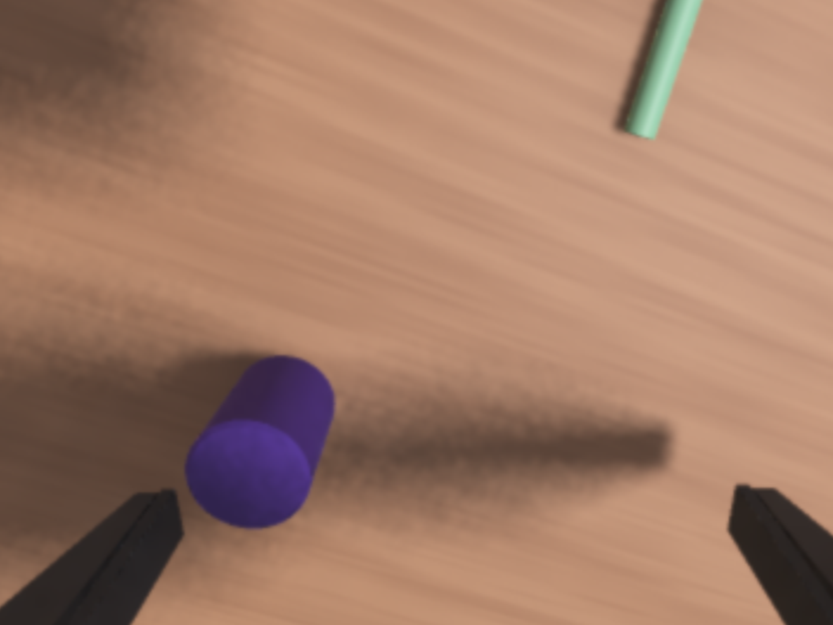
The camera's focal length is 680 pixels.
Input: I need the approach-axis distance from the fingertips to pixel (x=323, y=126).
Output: 2.1 centimeters.
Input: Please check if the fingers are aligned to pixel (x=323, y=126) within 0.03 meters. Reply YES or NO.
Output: NO.
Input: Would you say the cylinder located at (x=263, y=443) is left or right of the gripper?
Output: Left.
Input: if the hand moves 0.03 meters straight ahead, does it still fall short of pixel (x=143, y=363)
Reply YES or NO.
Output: NO.
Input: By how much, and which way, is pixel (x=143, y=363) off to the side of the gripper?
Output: Left: 5.7 centimeters.
